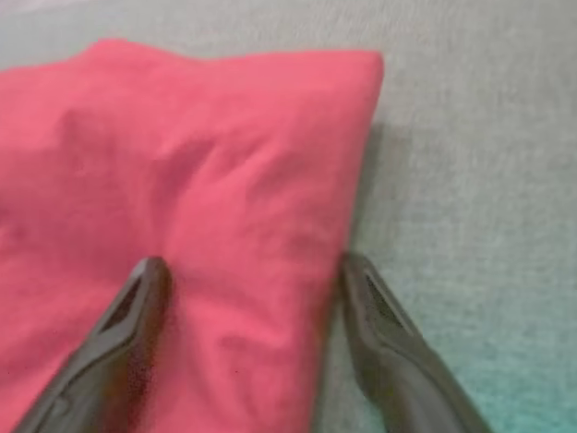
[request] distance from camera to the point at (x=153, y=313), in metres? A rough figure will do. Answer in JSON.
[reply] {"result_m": 0.09}
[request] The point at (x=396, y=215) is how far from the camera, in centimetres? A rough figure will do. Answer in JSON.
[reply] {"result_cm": 11}
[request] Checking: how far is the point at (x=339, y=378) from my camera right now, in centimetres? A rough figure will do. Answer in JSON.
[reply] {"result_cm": 9}
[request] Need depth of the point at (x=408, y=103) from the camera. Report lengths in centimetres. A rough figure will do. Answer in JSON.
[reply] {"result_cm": 14}
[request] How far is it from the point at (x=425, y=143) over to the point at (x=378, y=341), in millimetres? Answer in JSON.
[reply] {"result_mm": 64}
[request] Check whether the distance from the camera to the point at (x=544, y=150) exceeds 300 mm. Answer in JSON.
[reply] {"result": false}
